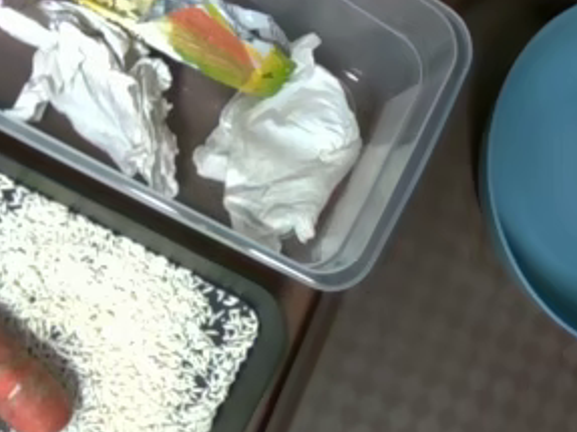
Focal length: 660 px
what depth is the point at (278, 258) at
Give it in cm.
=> 28.4 cm
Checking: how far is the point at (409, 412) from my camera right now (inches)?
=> 14.0 in
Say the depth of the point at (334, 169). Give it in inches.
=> 13.2 in
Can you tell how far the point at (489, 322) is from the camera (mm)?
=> 369 mm
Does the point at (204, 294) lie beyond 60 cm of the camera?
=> No
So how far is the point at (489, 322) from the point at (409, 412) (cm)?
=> 7.0 cm
